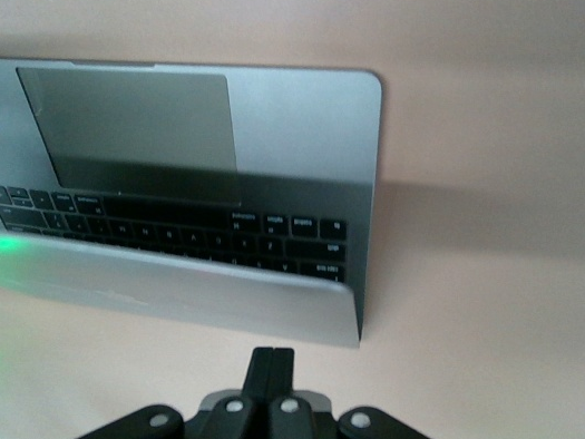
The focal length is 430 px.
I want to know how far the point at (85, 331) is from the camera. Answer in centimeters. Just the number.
41.8
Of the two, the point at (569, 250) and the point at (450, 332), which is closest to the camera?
point at (569, 250)
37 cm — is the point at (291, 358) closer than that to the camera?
Yes
